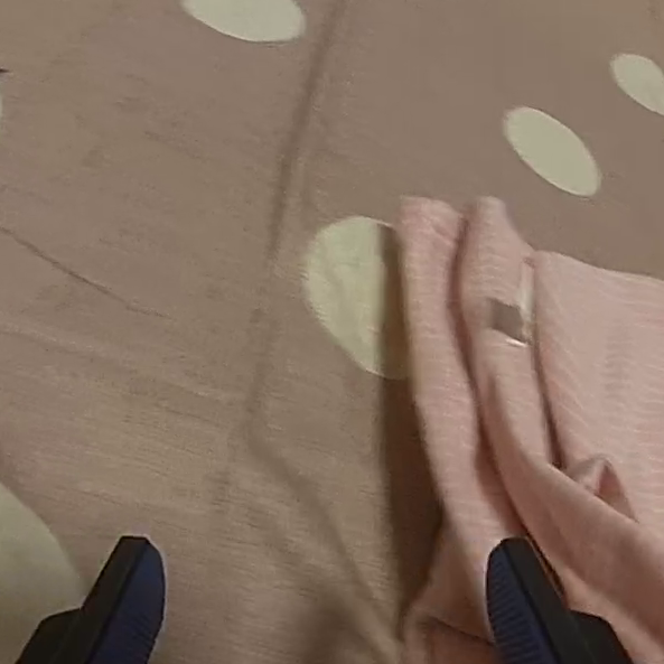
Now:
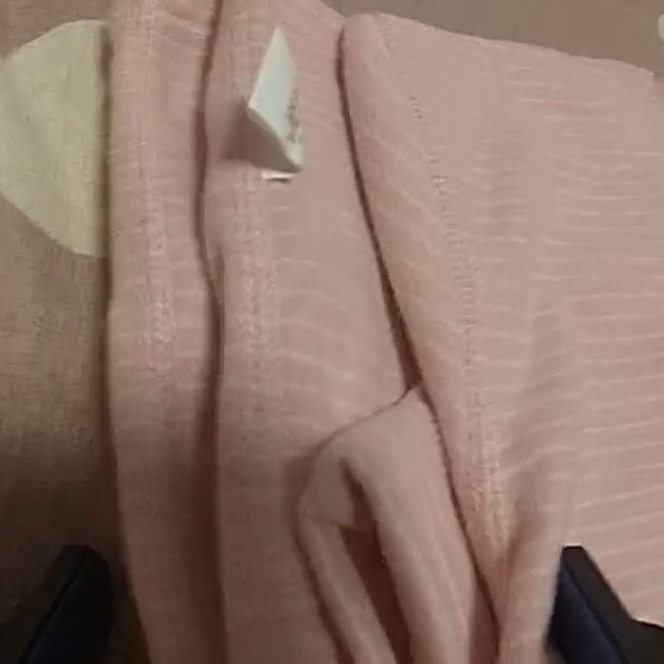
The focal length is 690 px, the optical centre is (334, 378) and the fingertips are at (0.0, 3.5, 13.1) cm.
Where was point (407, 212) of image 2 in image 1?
[563, 378]
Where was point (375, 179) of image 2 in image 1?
[546, 357]
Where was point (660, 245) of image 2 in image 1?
out of view
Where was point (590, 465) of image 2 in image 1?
[655, 545]
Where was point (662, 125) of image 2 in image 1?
out of view
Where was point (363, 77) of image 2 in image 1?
[543, 295]
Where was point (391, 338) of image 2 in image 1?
[550, 453]
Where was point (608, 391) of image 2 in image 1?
out of view
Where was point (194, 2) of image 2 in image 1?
[447, 224]
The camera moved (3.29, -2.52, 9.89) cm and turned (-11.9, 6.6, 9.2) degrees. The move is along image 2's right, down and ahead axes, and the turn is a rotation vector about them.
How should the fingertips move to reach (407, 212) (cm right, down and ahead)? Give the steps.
Match in image 1: (563, 378)
Lens distortion: too large to triangulate
Depth: about 13.2 cm
Right of the camera = (x - centre x) * depth / focal length = (407 - 334) * 13.2 / 690 = 1.4 cm
Down from the camera = (y - centre y) * depth / focal length = (212 - 378) * 13.2 / 690 = -3.2 cm
From the fingertips = (right, down, depth) - fingertips = (1.4, -3.2, 13.2) - (0.0, 3.5, 13.1) = (1.4, -6.7, 0.1) cm
Between the fingers? no
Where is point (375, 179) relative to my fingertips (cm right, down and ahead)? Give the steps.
Match in image 1: (546, 357)
Lens distortion: too large to triangulate
Depth: about 13.4 cm
Right of the camera = (x - centre x) * depth / focal length = (375 - 334) * 13.4 / 690 = 0.8 cm
Down from the camera = (y - centre y) * depth / focal length = (179 - 378) * 13.4 / 690 = -3.9 cm
From the fingertips = (right, down, depth) - fingertips = (0.8, -3.9, 13.4) - (0.0, 3.5, 13.1) = (0.8, -7.4, 0.3) cm
Between the fingers? no
